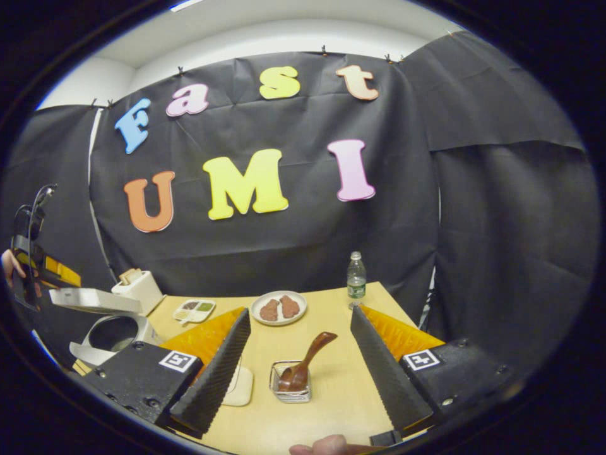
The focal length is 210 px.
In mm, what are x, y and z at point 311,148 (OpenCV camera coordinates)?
(39, -390, 830)

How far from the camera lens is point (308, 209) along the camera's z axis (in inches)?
33.39

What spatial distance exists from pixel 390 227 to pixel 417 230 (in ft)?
0.501

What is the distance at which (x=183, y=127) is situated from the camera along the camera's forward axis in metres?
0.753

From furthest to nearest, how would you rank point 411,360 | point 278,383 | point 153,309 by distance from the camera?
point 153,309
point 278,383
point 411,360

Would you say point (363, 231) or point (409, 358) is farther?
point (363, 231)

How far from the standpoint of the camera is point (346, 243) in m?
0.879

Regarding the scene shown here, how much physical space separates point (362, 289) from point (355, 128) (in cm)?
77.3

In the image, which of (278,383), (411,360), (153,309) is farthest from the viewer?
(153,309)

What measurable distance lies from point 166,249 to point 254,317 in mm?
560

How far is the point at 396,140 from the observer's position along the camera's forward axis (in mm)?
829

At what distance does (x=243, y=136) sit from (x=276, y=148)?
0.166 meters

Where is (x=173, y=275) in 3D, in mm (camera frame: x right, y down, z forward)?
(-624, 263, 816)

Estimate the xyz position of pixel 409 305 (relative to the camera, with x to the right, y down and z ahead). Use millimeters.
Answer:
(609, 495, 958)

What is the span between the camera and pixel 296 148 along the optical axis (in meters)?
0.830

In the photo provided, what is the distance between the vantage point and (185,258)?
821 mm

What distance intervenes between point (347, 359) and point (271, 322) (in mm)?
274

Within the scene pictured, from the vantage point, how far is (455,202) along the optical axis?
726 mm

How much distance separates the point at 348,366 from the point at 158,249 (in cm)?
93.9

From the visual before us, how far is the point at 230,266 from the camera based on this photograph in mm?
848

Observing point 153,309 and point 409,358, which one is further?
point 153,309

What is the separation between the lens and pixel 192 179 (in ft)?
2.628

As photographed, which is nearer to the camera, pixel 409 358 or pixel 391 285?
pixel 409 358
